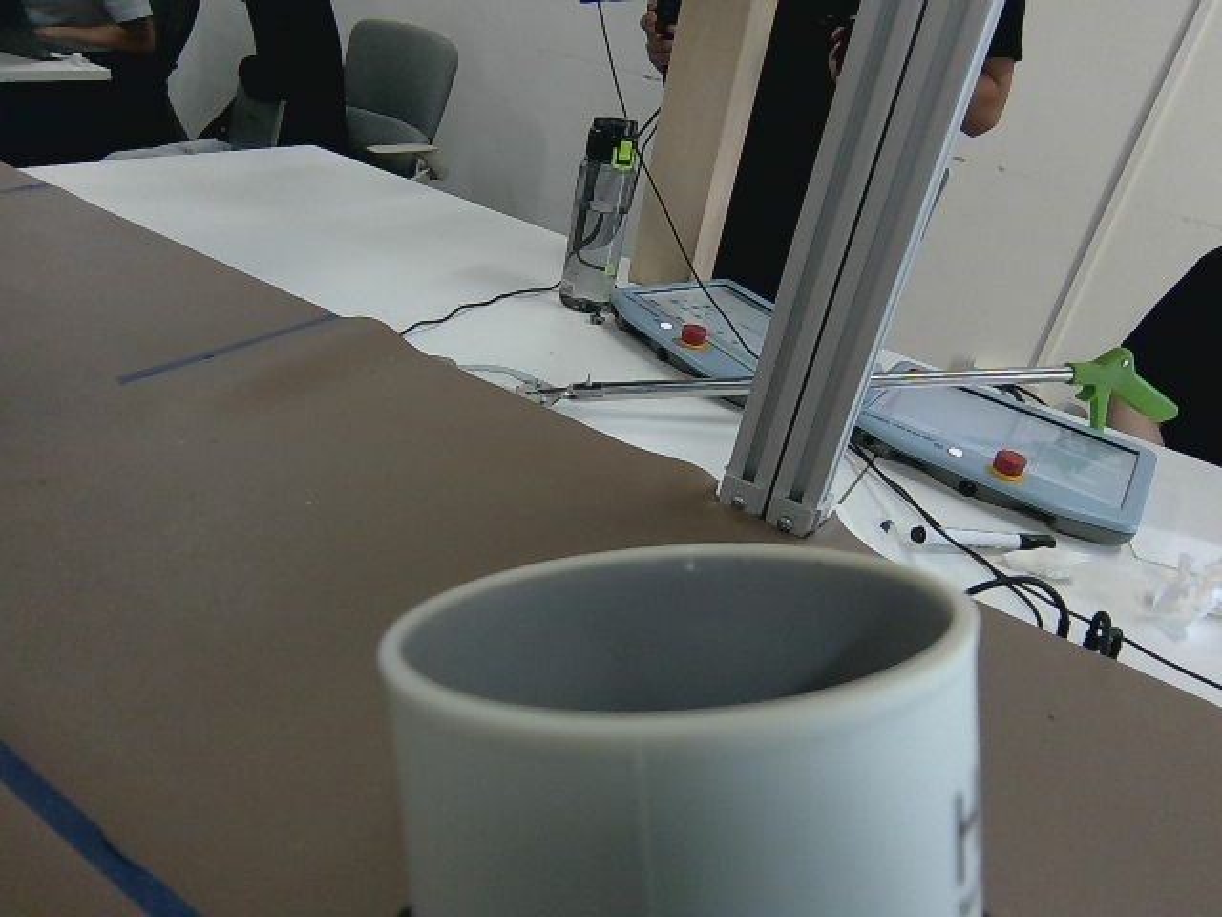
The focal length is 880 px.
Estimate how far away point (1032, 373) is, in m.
0.981
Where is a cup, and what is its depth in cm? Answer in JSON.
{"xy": [676, 730], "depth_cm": 8.9}
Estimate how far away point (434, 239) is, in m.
1.289
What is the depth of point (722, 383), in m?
0.920
